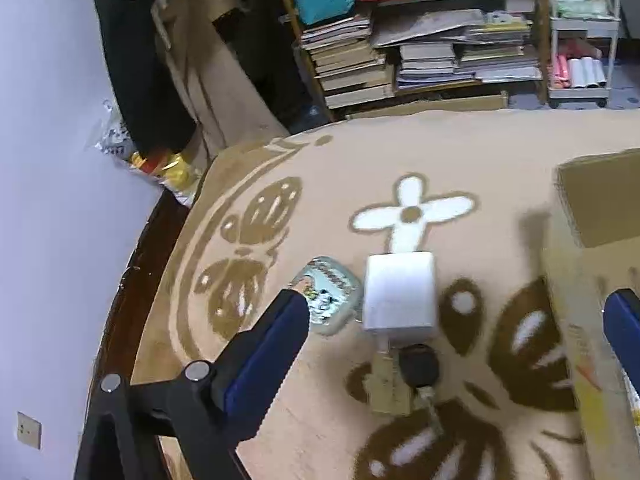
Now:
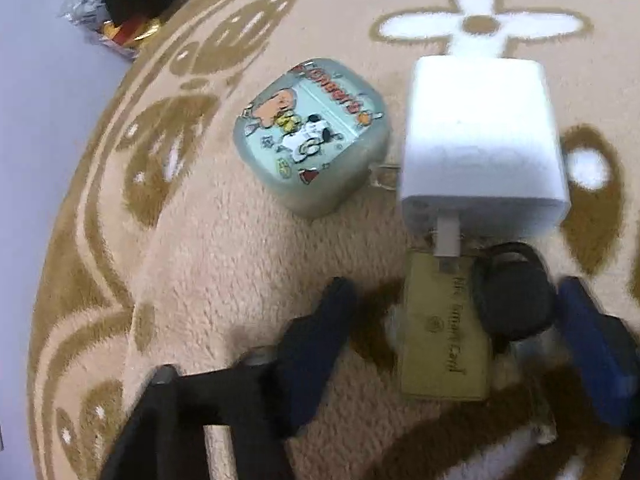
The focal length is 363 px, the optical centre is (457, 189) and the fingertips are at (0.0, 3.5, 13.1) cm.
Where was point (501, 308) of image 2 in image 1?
[411, 373]
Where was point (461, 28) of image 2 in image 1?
[399, 218]
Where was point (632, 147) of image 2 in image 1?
[491, 286]
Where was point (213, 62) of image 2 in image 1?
[253, 236]
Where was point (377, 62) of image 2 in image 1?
[353, 248]
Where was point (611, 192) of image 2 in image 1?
[475, 313]
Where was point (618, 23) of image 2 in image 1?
[497, 195]
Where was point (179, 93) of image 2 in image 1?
[235, 257]
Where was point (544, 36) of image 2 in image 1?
[447, 218]
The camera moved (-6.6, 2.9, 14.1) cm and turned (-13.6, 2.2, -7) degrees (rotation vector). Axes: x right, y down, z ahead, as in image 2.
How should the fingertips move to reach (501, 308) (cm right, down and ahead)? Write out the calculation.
Match in image 1: (411, 373)
Lens distortion: too large to triangulate
Depth by eye ≈ 10.8 cm
Right of the camera ≈ 1.4 cm
Down from the camera ≈ 3.7 cm
Offset = (right, down, depth) - fingertips = (1.4, 3.7, 10.8) - (0.0, 3.5, 13.1) = (1.4, 0.2, -2.3) cm
Would the fingertips close on that exact spot? yes
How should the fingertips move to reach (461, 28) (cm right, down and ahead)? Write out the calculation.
Match in image 1: (399, 218)
Lens distortion: too large to triangulate
Depth by eye ≈ 18.3 cm
Right of the camera ≈ 0.2 cm
Down from the camera ≈ -8.8 cm
Offset = (right, down, depth) - fingertips = (0.2, -8.8, 18.3) - (0.0, 3.5, 13.1) = (0.2, -12.3, 5.2) cm
Would the fingertips close on that exact spot? no
